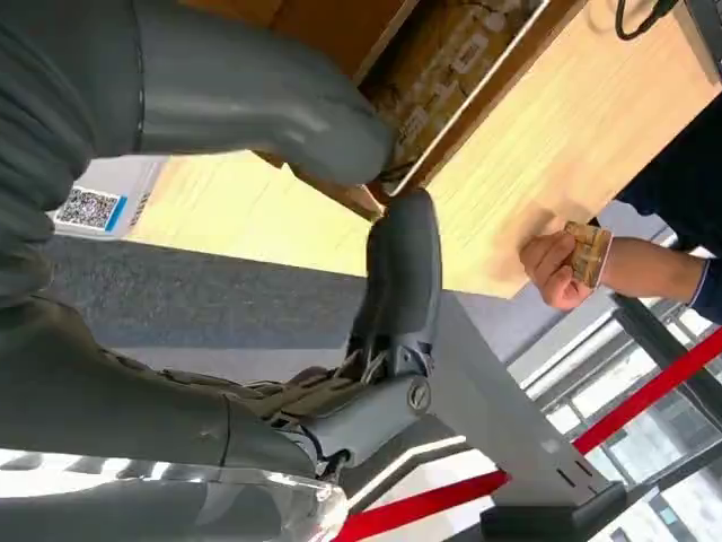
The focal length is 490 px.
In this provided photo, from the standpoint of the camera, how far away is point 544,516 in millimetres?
977

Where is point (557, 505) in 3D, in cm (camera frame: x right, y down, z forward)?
(41.5, 49.3, 100.0)

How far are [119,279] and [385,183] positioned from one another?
135.0cm

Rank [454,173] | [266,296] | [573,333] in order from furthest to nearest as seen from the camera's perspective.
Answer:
[573,333], [266,296], [454,173]

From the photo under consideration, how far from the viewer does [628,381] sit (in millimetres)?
3510

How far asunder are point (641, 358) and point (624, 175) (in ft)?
11.667

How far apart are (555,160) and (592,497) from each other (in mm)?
889

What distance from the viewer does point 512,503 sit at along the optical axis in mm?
1079

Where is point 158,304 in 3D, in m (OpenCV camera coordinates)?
(-0.596, 0.099, 1.464)

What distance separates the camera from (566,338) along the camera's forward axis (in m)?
3.263

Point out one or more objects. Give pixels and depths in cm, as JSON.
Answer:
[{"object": "tan card", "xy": [586, 252], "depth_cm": 47.3}]

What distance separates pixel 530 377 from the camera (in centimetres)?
338.2

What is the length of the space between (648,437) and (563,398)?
0.674m

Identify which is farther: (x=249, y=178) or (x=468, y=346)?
(x=468, y=346)

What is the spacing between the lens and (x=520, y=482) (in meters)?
1.072

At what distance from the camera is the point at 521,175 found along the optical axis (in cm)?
41.8

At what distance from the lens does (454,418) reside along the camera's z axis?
1217 mm

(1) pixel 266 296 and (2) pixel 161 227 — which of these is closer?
(2) pixel 161 227
